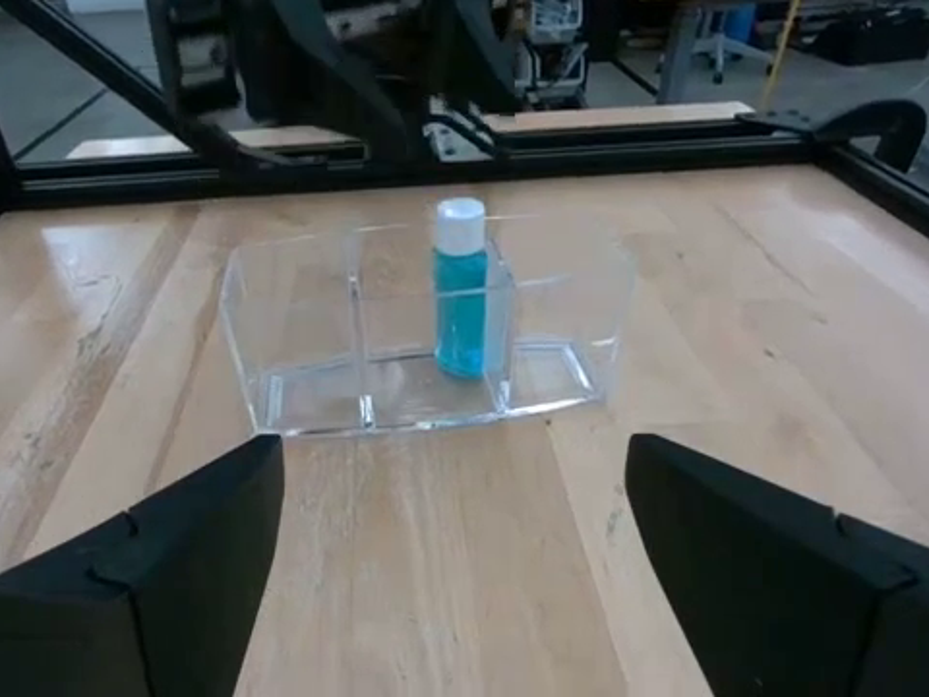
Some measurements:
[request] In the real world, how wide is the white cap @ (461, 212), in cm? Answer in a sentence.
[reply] That'd be about 2cm.
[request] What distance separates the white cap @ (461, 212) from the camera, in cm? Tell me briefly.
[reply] Somewhere near 28cm.
